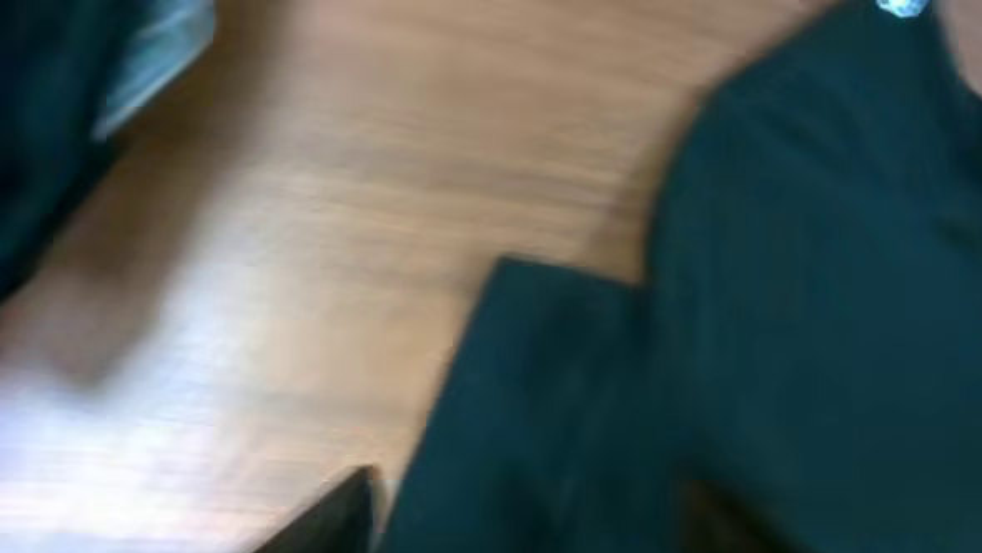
Prompt: Determine the left-right offset of the dark fabric near 64,35 from the fingertips. I need it in centimetres. Round it. Write numbers in words.
Response: Twelve centimetres to the left

Prompt: To get the dark fabric near 64,35 straight ahead of the gripper, up or down in its camera view?
Response: Up

